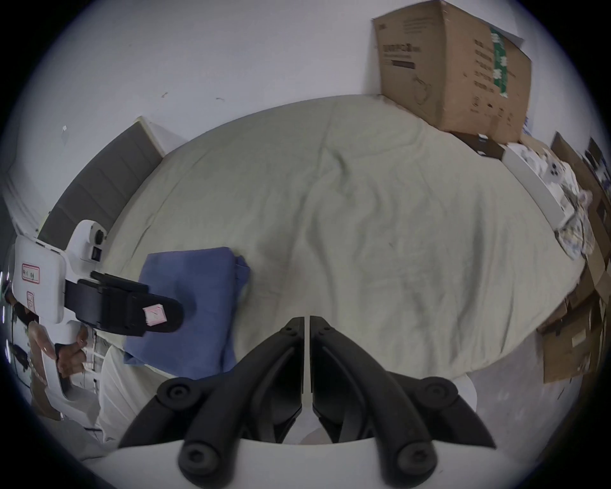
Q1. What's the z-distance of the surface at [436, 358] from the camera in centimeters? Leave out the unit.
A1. 14.0

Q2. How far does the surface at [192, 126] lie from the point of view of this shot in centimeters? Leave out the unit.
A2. 84.9

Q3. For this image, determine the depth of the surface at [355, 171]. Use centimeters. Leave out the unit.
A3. 32.8

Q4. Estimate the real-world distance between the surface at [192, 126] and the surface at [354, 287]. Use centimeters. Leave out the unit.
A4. 130.2

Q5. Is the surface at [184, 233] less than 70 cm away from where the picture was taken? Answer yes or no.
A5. Yes

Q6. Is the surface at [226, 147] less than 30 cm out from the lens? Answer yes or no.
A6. No

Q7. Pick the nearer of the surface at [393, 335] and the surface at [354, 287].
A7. surface at [393, 335]

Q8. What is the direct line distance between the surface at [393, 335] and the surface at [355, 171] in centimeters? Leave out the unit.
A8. 29.3

